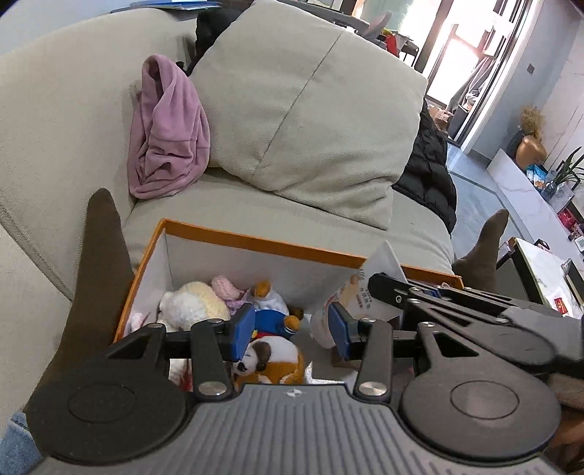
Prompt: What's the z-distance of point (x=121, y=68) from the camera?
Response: 29.4 cm

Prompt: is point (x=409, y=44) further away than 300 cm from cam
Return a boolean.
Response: false

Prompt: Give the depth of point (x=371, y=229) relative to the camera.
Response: 43.6 cm

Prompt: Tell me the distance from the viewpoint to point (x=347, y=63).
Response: 41.8 cm

